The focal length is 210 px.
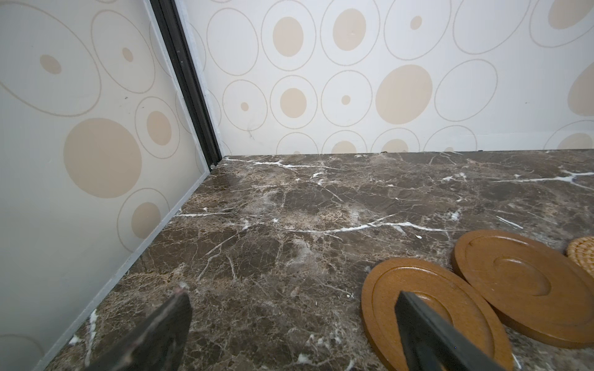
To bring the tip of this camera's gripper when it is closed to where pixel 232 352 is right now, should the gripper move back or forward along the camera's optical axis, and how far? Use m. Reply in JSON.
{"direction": "forward", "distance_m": 0.086}

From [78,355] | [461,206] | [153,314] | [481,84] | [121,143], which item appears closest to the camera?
[153,314]

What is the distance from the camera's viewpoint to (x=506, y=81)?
381 mm

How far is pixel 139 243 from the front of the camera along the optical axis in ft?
1.13

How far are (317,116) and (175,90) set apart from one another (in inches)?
11.79

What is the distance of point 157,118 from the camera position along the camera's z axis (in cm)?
38.1

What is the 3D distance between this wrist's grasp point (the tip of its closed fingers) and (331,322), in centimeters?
12.3

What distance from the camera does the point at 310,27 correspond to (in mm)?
383

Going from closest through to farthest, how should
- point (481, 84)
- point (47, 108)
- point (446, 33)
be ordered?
point (47, 108), point (446, 33), point (481, 84)

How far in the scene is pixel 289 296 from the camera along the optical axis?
0.704 ft

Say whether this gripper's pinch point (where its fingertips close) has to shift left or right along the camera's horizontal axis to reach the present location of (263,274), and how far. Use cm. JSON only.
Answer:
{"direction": "left", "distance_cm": 3.4}

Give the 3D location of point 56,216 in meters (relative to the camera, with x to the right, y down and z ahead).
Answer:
(-0.275, 0.033, 0.240)

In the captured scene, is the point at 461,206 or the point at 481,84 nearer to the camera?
the point at 461,206

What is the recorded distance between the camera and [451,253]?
0.771 ft

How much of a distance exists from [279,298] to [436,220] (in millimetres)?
222

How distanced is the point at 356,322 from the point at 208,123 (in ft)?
1.53

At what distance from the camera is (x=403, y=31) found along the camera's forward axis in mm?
366

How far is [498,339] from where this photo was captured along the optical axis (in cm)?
16.4

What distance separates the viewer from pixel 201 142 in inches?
19.33

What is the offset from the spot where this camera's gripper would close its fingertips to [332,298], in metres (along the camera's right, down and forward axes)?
(0.038, 0.055, 0.115)

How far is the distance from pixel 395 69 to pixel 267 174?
1.017ft

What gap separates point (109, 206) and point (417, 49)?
0.56 m

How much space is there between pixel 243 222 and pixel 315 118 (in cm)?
27.5

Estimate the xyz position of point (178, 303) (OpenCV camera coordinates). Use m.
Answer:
(-0.047, 0.045, 0.084)

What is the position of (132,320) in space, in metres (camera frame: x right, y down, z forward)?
(-0.164, 0.128, 0.210)

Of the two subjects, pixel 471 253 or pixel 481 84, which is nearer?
pixel 471 253

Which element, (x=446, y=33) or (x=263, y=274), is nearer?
(x=263, y=274)
